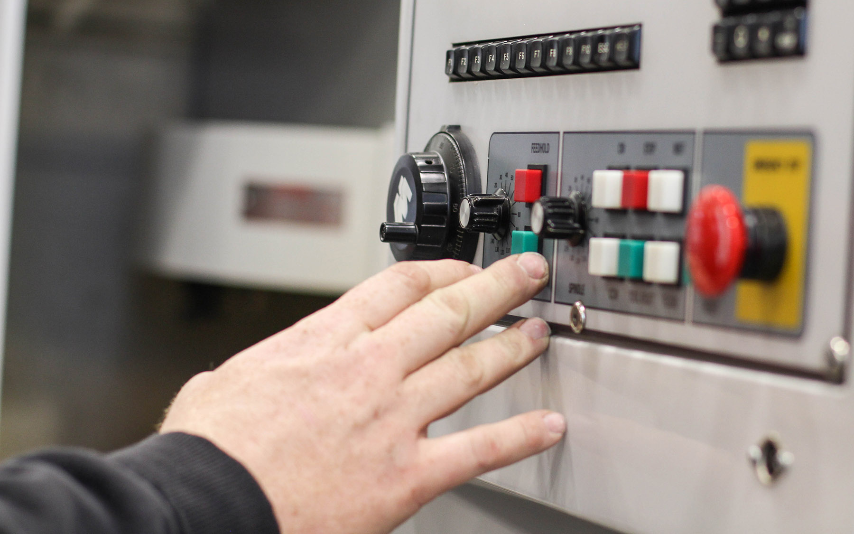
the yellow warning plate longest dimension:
87 millimetres
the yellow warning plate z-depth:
467 millimetres
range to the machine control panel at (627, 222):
522 millimetres
